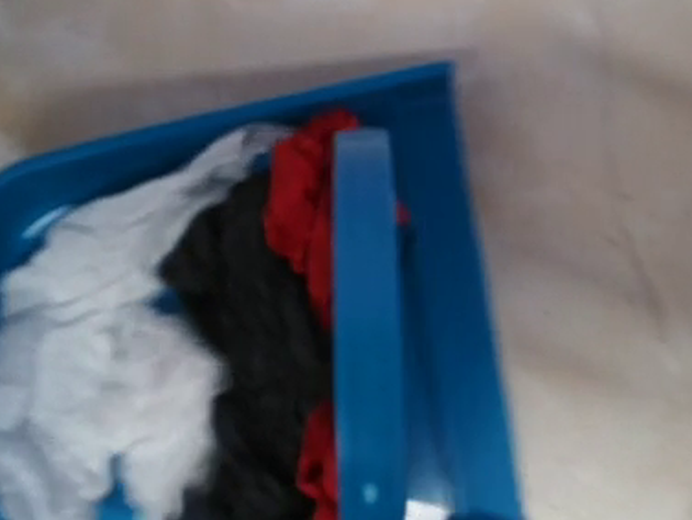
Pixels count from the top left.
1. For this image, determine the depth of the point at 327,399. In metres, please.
Depth: 0.173 metres.
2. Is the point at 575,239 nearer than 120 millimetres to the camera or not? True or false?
False.
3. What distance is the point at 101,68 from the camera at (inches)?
It's about 8.1 inches away.
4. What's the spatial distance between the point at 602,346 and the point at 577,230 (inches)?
Estimated: 1.0 inches.
